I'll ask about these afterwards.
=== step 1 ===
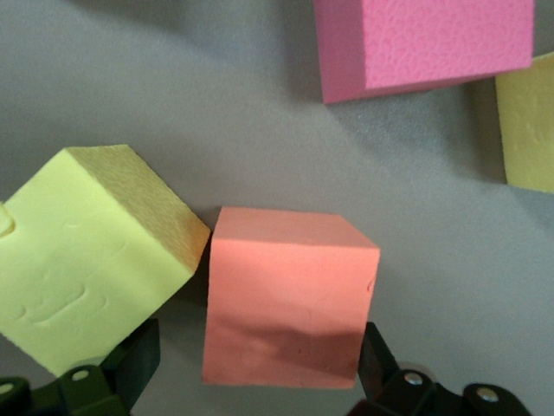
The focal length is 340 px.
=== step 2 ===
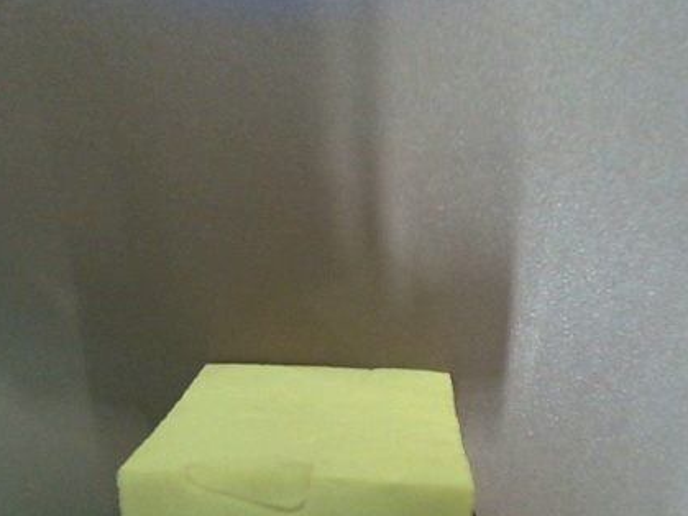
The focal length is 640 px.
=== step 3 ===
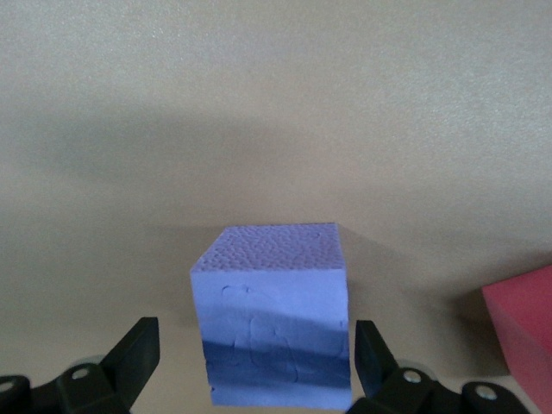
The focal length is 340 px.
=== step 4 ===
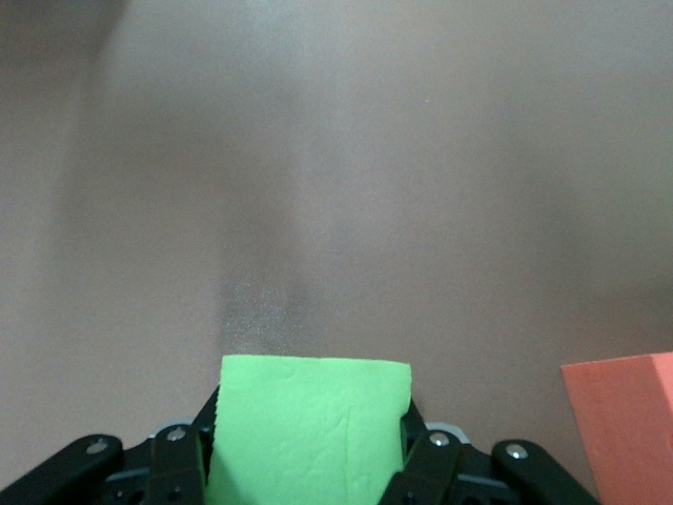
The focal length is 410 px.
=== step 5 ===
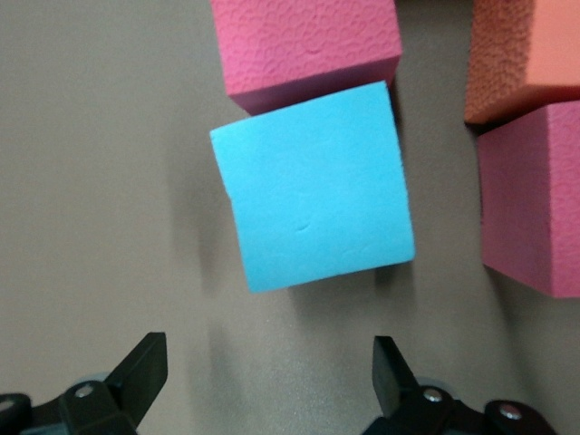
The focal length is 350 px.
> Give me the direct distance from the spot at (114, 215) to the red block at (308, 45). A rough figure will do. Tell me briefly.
Just about 14 cm.
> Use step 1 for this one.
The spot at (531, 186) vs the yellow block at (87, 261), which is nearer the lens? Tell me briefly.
Should be the yellow block at (87, 261).
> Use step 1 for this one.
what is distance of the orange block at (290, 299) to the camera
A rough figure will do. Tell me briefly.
Estimated at 12 cm.
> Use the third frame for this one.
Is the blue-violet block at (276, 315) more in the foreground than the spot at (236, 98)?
yes
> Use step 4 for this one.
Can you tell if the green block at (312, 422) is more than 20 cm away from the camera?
no
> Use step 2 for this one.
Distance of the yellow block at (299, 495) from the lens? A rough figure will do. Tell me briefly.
Roughly 10 cm.
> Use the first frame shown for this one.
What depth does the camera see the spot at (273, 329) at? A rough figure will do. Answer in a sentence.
The depth is 13 cm.
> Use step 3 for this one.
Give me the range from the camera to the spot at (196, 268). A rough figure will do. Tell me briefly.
Looks like 13 cm.
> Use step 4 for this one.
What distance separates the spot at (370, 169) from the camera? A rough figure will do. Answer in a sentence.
Its depth is about 22 cm.
